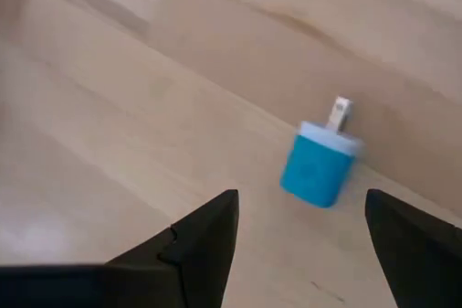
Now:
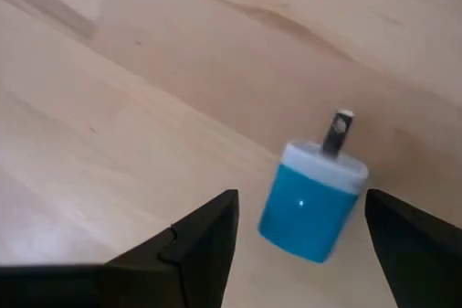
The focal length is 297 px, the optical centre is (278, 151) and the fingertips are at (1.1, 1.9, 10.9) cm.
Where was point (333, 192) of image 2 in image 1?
[336, 154]
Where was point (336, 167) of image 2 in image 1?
[338, 137]
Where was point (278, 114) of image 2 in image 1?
[295, 99]
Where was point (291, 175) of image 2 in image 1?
[305, 142]
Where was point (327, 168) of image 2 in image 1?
[331, 137]
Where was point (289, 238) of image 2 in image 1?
[304, 190]
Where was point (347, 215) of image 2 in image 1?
[347, 172]
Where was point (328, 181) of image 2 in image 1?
[332, 146]
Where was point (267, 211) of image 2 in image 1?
[286, 171]
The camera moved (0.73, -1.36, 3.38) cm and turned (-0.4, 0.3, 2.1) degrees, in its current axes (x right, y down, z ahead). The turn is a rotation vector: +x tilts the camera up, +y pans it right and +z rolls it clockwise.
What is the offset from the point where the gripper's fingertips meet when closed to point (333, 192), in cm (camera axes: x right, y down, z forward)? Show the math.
In image 1: (336, 154)
Lens distortion: small
Corrected for the turn = (336, 154) rotated by (0.4, -0.3, -2.1) degrees = (334, 150)
Disparity in y = 150 - 192 = -42 px
Pixels from centre = 150 - 151 = -1 px
Depth = (focal length * move down - pixels from centre * move ahead) / disparity = (297 * (-1.36) - (-1) * 3.38) / (-42) = (-403.92 - (-3.38)) / (-42) = -400.54 / (-42) = 9.5 cm
Right of the camera = (x - centre x) * depth / focal length = (333 - 278) * 9.5 / 297 = 1.8 cm
Down from the camera = (y - centre y) * depth / focal length = (192 - 151) * 9.5 / 297 = 1.3 cm
From the fingertips = (right, down, depth) - fingertips = (1.8, 1.3, 9.5) - (1.1, 1.9, 10.9) = (0.7, -0.6, -1.4) cm
Between the fingers? yes
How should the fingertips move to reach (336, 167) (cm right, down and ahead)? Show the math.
In image 1: (338, 137)
Lens distortion: small
Corrected for the turn = (338, 137) rotated by (0.4, -0.3, -2.1) degrees = (336, 133)
Disparity in y = 133 - 167 = -34 px
Pixels from centre = 133 - 151 = -18 px
Depth = (focal length * move down - pixels from centre * move ahead) / disparity = (297 * (-1.36) - (-18) * 3.38) / (-34) = (-403.92 - (-60.84)) / (-34) = -343.08 / (-34) = 10.1 cm
Right of the camera = (x - centre x) * depth / focal length = (336 - 278) * 10.1 / 297 = 2.0 cm
Down from the camera = (y - centre y) * depth / focal length = (167 - 151) * 10.1 / 297 = 0.5 cm
From the fingertips = (right, down, depth) - fingertips = (2.0, 0.5, 10.1) - (1.1, 1.9, 10.9) = (0.9, -1.4, -0.8) cm
Between the fingers? maybe
